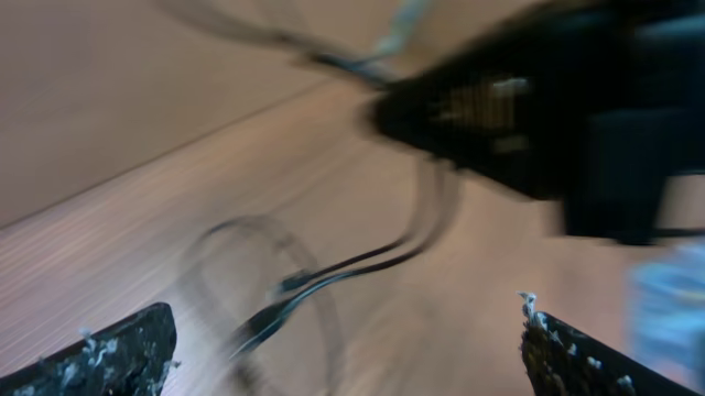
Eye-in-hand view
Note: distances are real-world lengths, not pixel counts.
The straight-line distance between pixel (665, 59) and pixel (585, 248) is 33.7 inches.
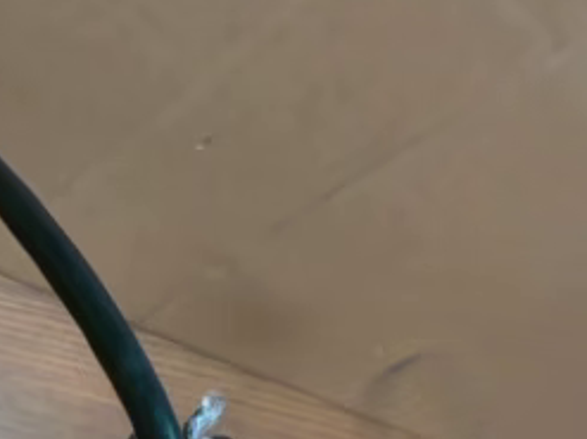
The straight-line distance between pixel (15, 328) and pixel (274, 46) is 12.5 inches.
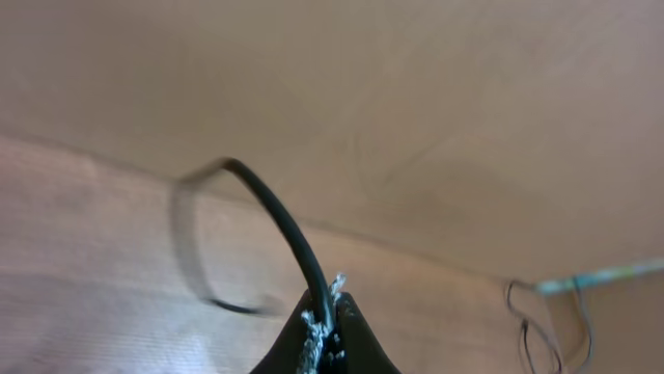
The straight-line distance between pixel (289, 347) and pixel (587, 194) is 25.0 inches.
